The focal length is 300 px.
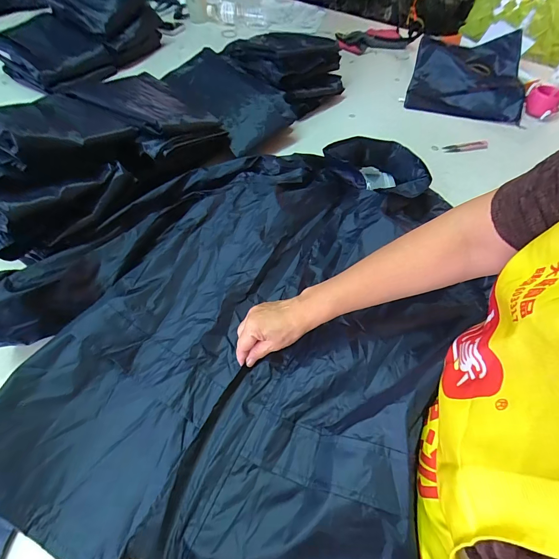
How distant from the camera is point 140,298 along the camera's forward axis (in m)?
0.452

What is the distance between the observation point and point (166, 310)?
0.457 m

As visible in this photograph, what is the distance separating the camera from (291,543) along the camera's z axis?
0.996ft

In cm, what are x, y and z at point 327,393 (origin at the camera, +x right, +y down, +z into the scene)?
(6.3, 15.2, 40.4)

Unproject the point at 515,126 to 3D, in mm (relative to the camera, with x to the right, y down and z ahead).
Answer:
(590, -381, 759)

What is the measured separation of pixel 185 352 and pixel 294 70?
0.717 meters

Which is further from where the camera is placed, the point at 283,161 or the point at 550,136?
the point at 550,136

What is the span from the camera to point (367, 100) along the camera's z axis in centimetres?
88.4

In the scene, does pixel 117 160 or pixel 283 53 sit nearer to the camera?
pixel 117 160

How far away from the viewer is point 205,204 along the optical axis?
1.728ft

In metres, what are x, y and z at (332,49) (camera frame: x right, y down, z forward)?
(0.141, -0.614, 0.813)

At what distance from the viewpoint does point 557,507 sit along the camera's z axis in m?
0.152

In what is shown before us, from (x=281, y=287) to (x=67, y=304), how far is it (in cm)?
31.0

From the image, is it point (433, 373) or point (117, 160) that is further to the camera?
point (117, 160)

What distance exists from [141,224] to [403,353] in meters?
0.456

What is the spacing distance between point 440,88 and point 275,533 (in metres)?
1.081

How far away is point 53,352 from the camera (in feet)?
1.296

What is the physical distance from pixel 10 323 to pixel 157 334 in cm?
17.8

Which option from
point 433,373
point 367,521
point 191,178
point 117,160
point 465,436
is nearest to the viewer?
point 465,436

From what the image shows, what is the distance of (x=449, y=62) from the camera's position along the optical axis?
930mm

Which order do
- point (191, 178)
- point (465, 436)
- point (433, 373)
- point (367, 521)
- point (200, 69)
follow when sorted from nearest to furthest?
point (465, 436) → point (367, 521) → point (433, 373) → point (191, 178) → point (200, 69)

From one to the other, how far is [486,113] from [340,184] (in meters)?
0.532

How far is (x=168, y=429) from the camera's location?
0.379 m
